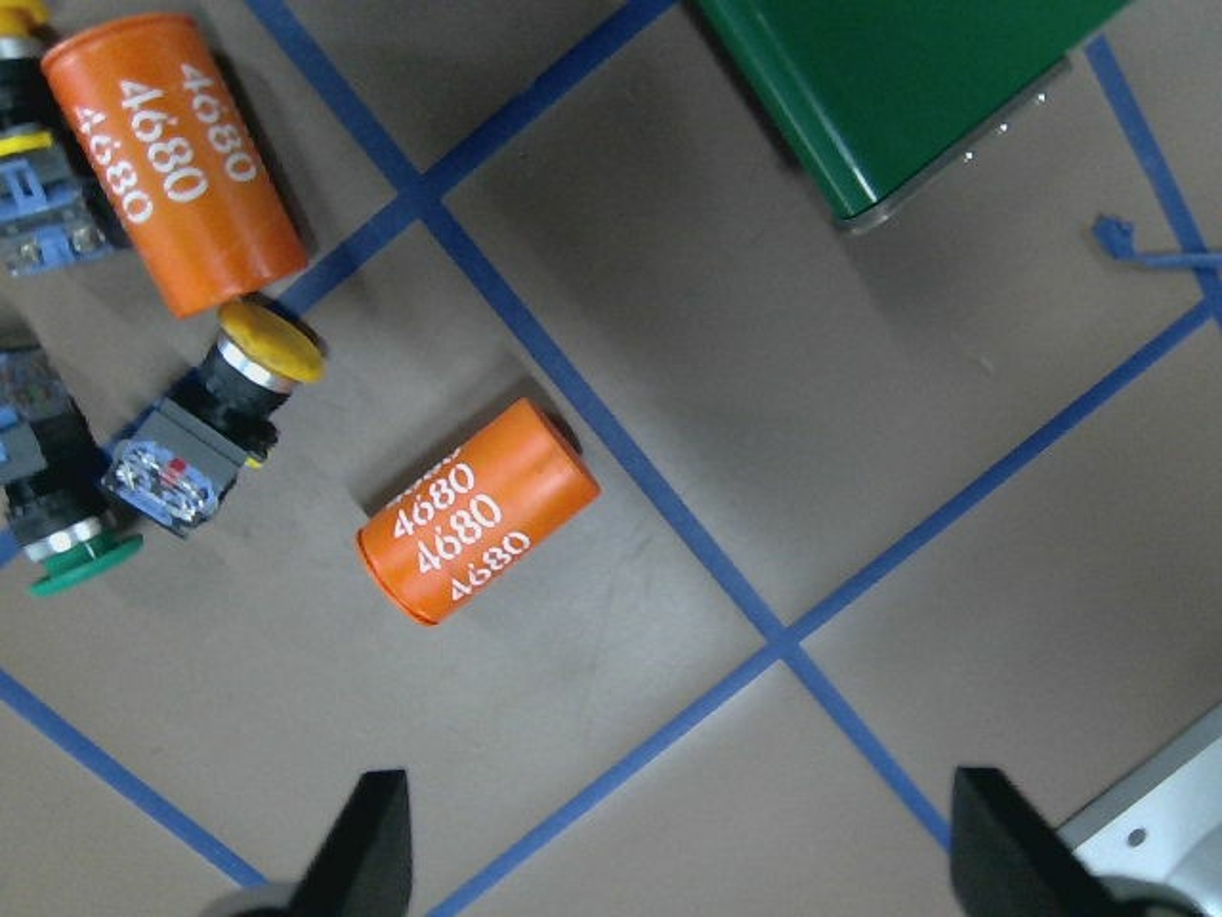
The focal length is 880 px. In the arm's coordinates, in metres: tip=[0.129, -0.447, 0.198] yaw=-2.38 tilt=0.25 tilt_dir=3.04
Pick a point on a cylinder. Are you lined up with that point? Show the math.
Cylinder: pixel (516, 482)
Going straight down, the gripper lands at: (578, 498)
Error right in the picture ≈ -0.021 m
Error up in the picture ≈ 0.008 m
Picture right, in the arm's axes = (cos(yaw), sin(yaw)) = (cos(-2.38), sin(-2.38)) = (-0.724, -0.690)
Picture up, in the arm's axes = (-sin(yaw), cos(yaw)) = (0.690, -0.724)
Move = error right * picture right + error up * picture up = -0.021 * (-0.724, -0.690) + 0.008 * (0.690, -0.724) = (0.021, 0.009) m
Goal = tip + move = (0.129, -0.447) + (0.021, 0.009) = (0.150, -0.438) m
Distance to move = sqrt(0.021^2 + 0.009^2) = 0.023 m
Lined up (within 0.02 m)? 0.023 >= 0.02, so no
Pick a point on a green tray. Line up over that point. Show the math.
Green tray: pixel (875, 86)
Going straight down, the gripper lands at: (578, 498)
Error right in the picture ≈ 0.087 m
Error up in the picture ≈ 0.132 m
Picture right, in the arm's axes = (cos(yaw), sin(yaw)) = (cos(-2.38), sin(-2.38)) = (-0.724, -0.690)
Picture up, in the arm's axes = (-sin(yaw), cos(yaw)) = (0.690, -0.724)
Move = error right * picture right + error up * picture up = 0.087 * (-0.724, -0.690) + 0.132 * (0.690, -0.724) = (0.028, -0.156) m
Goal = tip + move = (0.129, -0.447) + (0.028, -0.156) = (0.157, -0.603) m
Distance to move = sqrt(0.028^2 + (-0.156)^2) = 0.158 m
Lined up already (within 0.02 m)? 0.158 >= 0.02, so no
